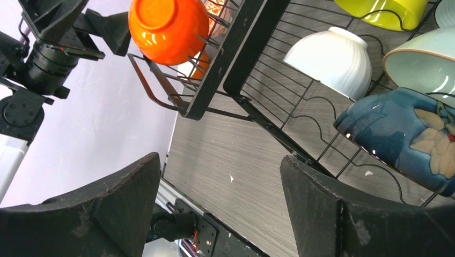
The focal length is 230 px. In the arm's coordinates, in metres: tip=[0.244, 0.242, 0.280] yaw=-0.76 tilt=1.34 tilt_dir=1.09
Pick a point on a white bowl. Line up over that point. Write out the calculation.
White bowl: pixel (327, 55)
Going straight down, the gripper lands at: (371, 185)
Gap right in the image: about 0.019 m (as if seen from straight overhead; perspective puts the point's pixel left of the landing spot)
Gap up in the image: about 0.141 m
Image right, in the arm's axes = (cos(yaw), sin(yaw)) = (cos(-0.76), sin(-0.76)) = (0.725, -0.689)
Image up, in the arm's axes = (-sin(yaw), cos(yaw)) = (0.689, 0.725)
Move = gap right * image right + gap up * image up = 0.019 * (0.725, -0.689) + 0.141 * (0.689, 0.725) = (0.111, 0.089) m
Target = tip + move = (0.244, 0.242) + (0.111, 0.089) = (0.355, 0.331) m
Distance to move = sqrt(0.111^2 + 0.089^2) = 0.142 m
Lined up already (within 0.02 m)? 0.142 >= 0.02, so no
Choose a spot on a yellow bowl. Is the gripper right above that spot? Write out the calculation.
Yellow bowl: pixel (383, 19)
Going straight down, the gripper lands at: (371, 185)
Gap right in the image: about 0.067 m
Gap up in the image: about 0.218 m
Image right, in the arm's axes = (cos(yaw), sin(yaw)) = (cos(-0.76), sin(-0.76)) = (0.725, -0.689)
Image up, in the arm's axes = (-sin(yaw), cos(yaw)) = (0.689, 0.725)
Move = gap right * image right + gap up * image up = 0.067 * (0.725, -0.689) + 0.218 * (0.689, 0.725) = (0.199, 0.112) m
Target = tip + move = (0.244, 0.242) + (0.199, 0.112) = (0.443, 0.354) m
Distance to move = sqrt(0.199^2 + 0.112^2) = 0.228 m
Lined up (within 0.02 m)? 0.228 >= 0.02, so no
